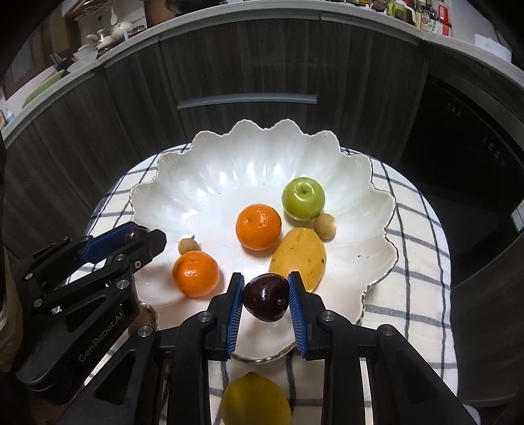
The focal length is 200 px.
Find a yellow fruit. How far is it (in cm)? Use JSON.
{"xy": [301, 251], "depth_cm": 17.4}
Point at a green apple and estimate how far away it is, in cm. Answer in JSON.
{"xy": [303, 195], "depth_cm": 20.3}
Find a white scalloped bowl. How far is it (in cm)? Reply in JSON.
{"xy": [200, 188], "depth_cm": 26.6}
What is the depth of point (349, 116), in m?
0.66
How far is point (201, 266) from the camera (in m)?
0.17
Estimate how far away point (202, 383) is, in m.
0.04
